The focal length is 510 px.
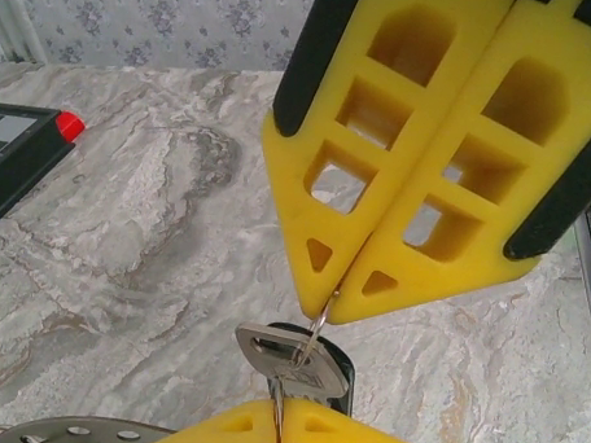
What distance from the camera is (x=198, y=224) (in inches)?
16.82

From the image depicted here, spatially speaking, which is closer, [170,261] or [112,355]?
[112,355]

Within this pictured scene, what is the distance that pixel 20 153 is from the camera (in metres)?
0.47

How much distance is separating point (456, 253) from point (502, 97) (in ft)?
0.09

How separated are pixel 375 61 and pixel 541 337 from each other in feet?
1.00

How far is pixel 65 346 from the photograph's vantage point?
0.34 metres

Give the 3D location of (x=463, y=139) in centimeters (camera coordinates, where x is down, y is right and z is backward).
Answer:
(-1.2, 2.6, -7.9)

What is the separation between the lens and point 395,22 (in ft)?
0.26

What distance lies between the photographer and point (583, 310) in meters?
0.34

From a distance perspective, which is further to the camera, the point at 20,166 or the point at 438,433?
the point at 20,166

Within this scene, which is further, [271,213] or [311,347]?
[271,213]

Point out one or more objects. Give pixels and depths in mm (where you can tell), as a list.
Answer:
- keyring (320, 323)
- silver key (296, 363): 102 mm

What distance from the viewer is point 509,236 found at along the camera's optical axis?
83mm

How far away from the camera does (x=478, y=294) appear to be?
1.167ft

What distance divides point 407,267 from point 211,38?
684 mm

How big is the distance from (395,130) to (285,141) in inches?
0.74

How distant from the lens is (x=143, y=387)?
315 millimetres

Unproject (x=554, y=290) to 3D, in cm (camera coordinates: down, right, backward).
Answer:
(4.8, 17.7, -35.4)
